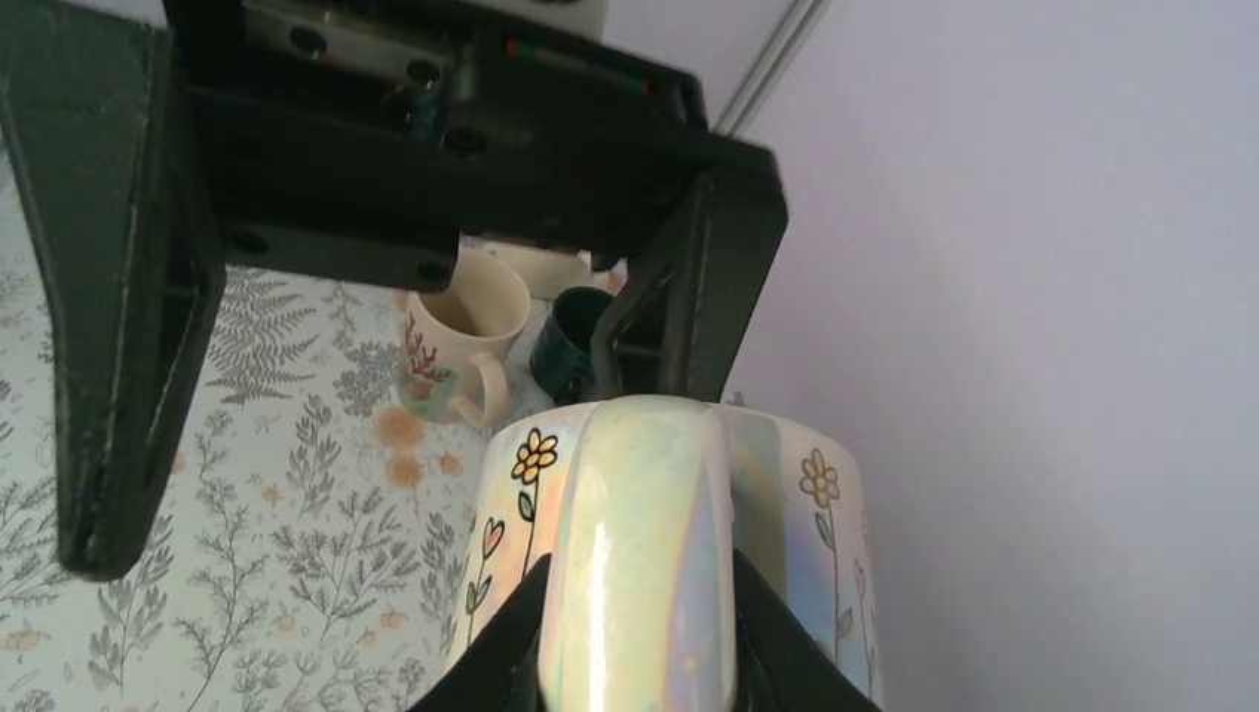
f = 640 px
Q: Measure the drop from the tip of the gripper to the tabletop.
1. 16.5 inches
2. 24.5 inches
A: 1
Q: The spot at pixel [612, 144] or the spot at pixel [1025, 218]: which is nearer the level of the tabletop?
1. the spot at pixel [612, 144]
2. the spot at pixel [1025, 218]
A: 2
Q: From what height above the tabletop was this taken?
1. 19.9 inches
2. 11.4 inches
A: 1
